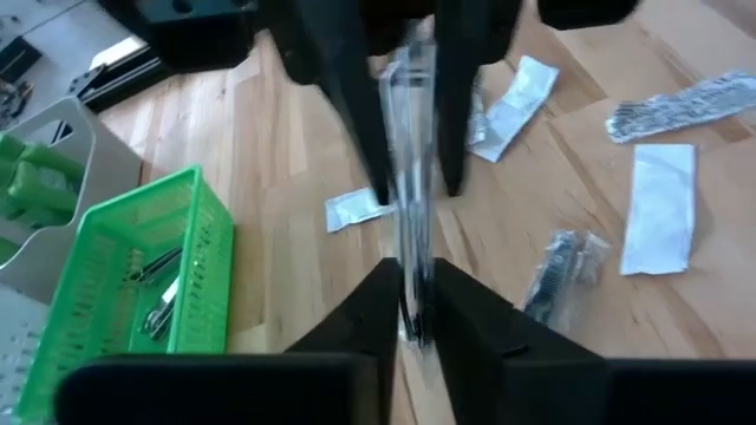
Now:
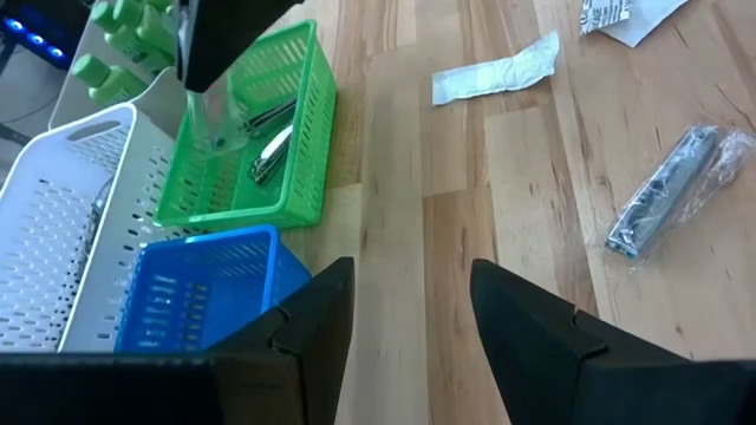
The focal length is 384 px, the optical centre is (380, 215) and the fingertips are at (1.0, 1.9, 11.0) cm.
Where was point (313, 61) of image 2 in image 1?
[201, 205]
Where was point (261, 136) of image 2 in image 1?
[156, 283]
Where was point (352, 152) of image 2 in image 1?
[254, 289]
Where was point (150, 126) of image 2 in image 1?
[15, 299]
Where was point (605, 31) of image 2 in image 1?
[469, 150]
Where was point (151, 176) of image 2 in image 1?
[20, 341]
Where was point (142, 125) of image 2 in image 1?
[4, 300]
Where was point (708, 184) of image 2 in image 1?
[579, 287]
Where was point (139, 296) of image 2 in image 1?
out of view
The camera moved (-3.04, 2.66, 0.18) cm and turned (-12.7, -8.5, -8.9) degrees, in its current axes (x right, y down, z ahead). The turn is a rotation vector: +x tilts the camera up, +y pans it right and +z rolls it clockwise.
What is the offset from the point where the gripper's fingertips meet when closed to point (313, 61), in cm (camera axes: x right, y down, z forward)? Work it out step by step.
In image 1: (201, 205)
Lens distortion: small
Without the rotation = (201, 205) rotated by (12.7, 8.5, 8.9) degrees = (271, 98)
Disparity in x = 271 − 313 = -42 px
Pixels from centre = 271 − 380 = -109 px
Depth = (focal length × move right − pixels from centre × move ahead) / disparity = (384 × (-3.04) − (-109) × 0.18) / (-42) = (-1167.36 − (-19.62)) / (-42) = -1147.74 / (-42) = 27.3 cm
Right of the camera = (x − centre x) × depth / focal length = (313 − 380) × 27.3 / 384 = -4.8 cm
Down from the camera = (y − centre y) × depth / focal length = (61 − 215) × 27.3 / 384 = -10.9 cm
From the fingertips = (right, down, depth) − fingertips = (-4.8, -10.9, 27.3) − (1.0, 1.9, 11.0) = (-5.8, -12.8, 16.3) cm
Between the fingers? no
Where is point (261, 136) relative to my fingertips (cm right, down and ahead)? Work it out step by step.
In image 1: (156, 283)
Lens distortion: small
Without the rotation = (156, 283) rotated by (12.7, 8.5, 8.9) degrees = (227, 167)
Disparity in x = 227 − 261 = -34 px
Pixels from centre = 227 − 380 = -153 px
Depth = (focal length × move right − pixels from centre × move ahead) / disparity = (384 × (-3.04) − (-153) × 0.18) / (-34) = (-1167.36 − (-27.54)) / (-34) = -1139.82 / (-34) = 33.5 cm
Right of the camera = (x − centre x) × depth / focal length = (261 − 380) × 33.5 / 384 = -10.4 cm
Down from the camera = (y − centre y) × depth / focal length = (136 − 215) × 33.5 / 384 = -6.9 cm
From the fingertips = (right, down, depth) − fingertips = (-10.4, -6.9, 33.5) − (1.0, 1.9, 11.0) = (-11.4, -8.8, 22.5) cm
Between the fingers? no
